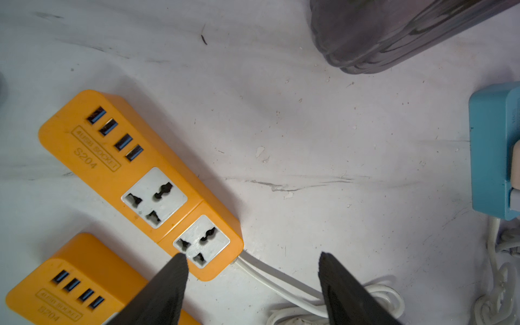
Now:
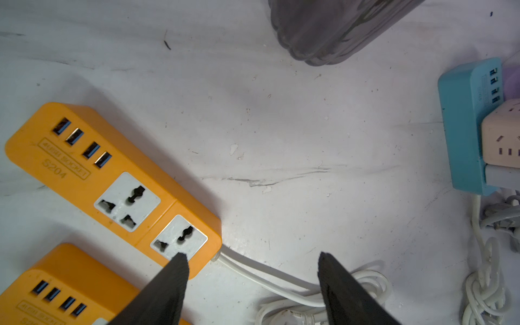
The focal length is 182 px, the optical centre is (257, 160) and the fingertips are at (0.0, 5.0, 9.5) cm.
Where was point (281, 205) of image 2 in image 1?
[300, 212]
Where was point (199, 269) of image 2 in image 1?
[219, 271]
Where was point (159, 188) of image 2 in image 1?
[187, 187]
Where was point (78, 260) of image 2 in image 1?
[97, 252]
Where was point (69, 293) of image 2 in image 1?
[89, 285]
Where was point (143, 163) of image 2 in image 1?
[171, 159]
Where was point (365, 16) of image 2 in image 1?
[419, 29]
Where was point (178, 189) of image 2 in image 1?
[203, 188]
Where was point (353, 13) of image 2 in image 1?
[405, 24]
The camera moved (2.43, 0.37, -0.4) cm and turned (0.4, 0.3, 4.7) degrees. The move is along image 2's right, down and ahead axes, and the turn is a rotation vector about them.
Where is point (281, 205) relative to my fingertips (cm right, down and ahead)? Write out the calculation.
Match in image 1: (300, 212)
Lens distortion: small
Corrected for the turn = (300, 212) rotated by (-0.4, -0.3, -4.7) degrees = (303, 210)
Shift in x = 303 - 281 = 22 px
Pixels from centre = 303 - 257 = 46 px
Depth = (focal length * move right - pixels from centre * move ahead) / shift = (182 * 2.43 - 46 * (-0.4)) / 22 = (442.26 - (-18.4)) / 22 = 460.66 / 22 = 20.9 cm
Right of the camera: about 2.7 cm
Down from the camera: about 4.8 cm
Offset = (right, down, depth) - fingertips = (2.7, 4.8, 20.9) - (0.0, 5.0, 9.5) = (2.7, -0.2, 11.4) cm
Between the fingers? no
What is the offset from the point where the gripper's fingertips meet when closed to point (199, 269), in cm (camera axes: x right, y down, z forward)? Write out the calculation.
Match in image 1: (219, 271)
Lens distortion: small
Corrected for the turn = (219, 271) rotated by (-0.4, -0.3, -4.7) degrees = (227, 276)
Shift in x = 227 - 199 = 28 px
Pixels from centre = 227 - 257 = -30 px
Depth = (focal length * move right - pixels from centre * move ahead) / shift = (182 * 2.43 - (-30) * (-0.4)) / 28 = (442.26 - 12) / 28 = 430.26 / 28 = 15.4 cm
Right of the camera: about -4.9 cm
Down from the camera: about 8.7 cm
Offset = (right, down, depth) - fingertips = (-4.9, 8.7, 15.4) - (0.0, 5.0, 9.5) = (-4.9, 3.7, 5.9) cm
Between the fingers? no
